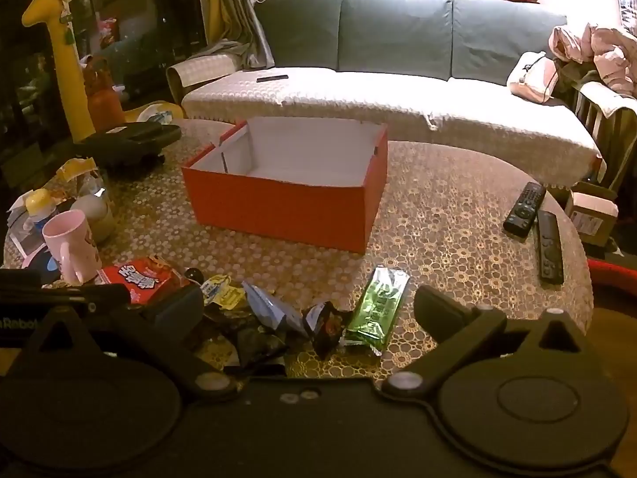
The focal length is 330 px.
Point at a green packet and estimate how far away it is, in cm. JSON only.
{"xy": [369, 329], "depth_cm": 30.9}
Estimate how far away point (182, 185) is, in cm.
63.5
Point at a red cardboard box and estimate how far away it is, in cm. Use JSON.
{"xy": [264, 160], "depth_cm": 64.2}
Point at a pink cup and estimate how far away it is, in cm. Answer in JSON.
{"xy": [67, 234], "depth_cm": 36.8}
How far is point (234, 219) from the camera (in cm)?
47.6
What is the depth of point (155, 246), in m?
0.479
